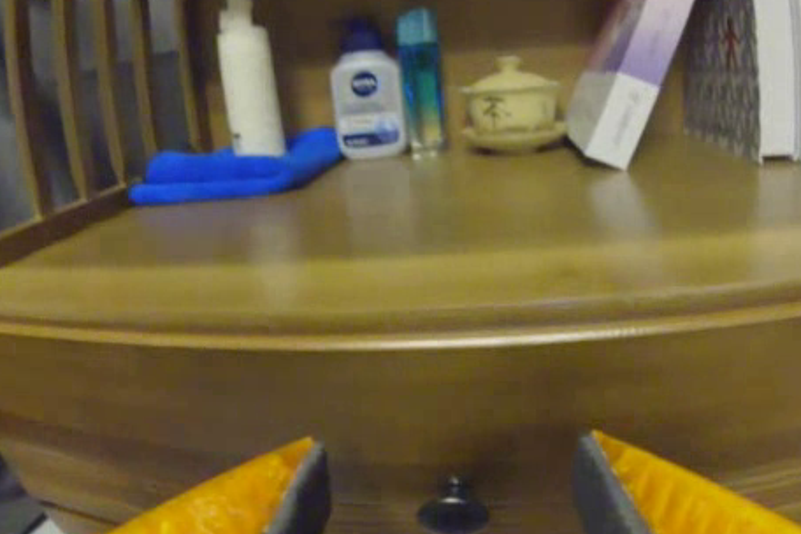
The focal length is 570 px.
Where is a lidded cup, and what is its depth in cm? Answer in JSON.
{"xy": [510, 104], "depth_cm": 42.7}
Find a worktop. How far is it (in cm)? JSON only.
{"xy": [490, 259], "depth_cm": 21.7}
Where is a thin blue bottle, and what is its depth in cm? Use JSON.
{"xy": [422, 78], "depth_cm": 47.1}
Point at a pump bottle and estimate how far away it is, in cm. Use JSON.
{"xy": [245, 62], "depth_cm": 43.4}
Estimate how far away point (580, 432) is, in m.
0.170
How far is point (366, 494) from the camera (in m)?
0.183
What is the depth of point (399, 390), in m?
0.171
